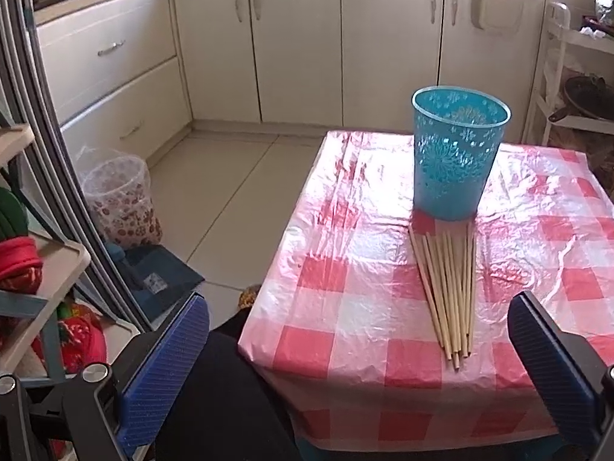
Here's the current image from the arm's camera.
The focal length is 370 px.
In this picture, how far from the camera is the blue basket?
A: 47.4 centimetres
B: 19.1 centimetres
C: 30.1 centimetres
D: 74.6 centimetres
A: 47.4 centimetres
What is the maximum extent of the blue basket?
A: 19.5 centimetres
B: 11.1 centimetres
A: 19.5 centimetres
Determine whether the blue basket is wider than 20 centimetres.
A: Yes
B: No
B: No
